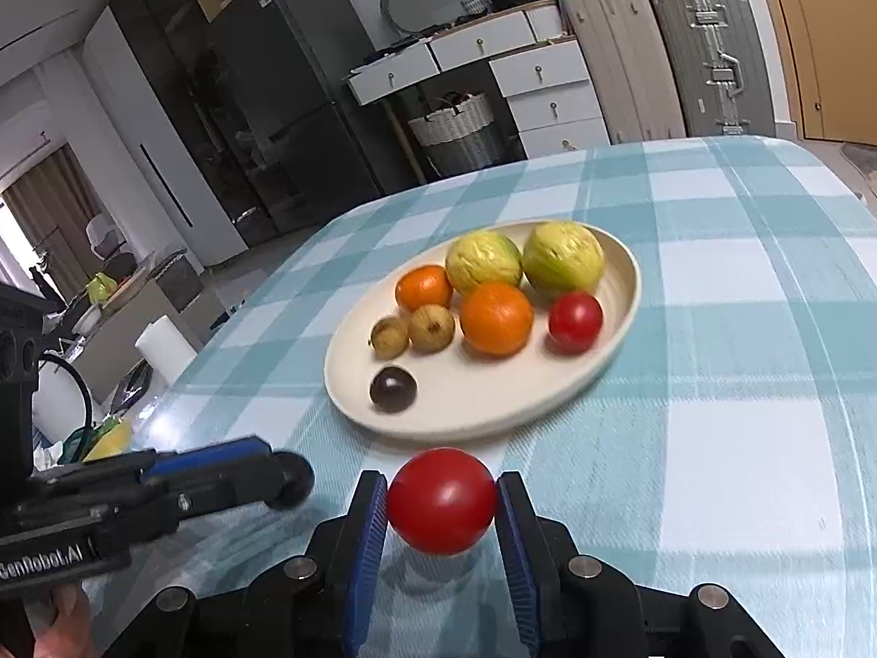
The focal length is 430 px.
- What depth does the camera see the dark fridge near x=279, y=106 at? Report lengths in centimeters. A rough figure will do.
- I'd estimate 174 cm.
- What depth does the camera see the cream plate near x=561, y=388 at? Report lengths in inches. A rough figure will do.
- The camera is 7 in from the cream plate near x=561, y=388.
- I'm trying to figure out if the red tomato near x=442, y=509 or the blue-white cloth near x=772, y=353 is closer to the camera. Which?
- The red tomato, it seems.
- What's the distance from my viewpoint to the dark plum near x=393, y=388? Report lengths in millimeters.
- It's roughly 233 mm from the lens.
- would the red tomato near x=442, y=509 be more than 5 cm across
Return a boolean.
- False
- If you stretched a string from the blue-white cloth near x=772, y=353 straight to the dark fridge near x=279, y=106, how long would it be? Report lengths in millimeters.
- Somewhere around 2295 mm.
